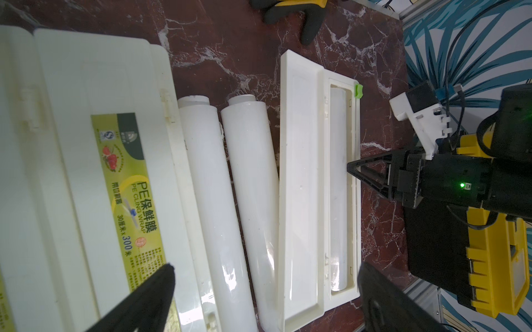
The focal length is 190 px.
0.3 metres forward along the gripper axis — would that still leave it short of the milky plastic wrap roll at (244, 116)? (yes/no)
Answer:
No
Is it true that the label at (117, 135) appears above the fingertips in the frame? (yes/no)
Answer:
Yes
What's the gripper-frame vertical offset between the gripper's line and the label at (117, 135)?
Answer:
0.039 metres up
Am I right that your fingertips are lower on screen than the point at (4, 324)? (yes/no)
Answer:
No
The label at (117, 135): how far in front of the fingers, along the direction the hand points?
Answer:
0.088 metres
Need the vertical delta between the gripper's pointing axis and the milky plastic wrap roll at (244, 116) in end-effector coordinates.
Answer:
0.031 metres up
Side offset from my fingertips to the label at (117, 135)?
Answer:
0.124 metres left
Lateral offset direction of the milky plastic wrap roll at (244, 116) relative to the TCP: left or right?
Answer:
Left
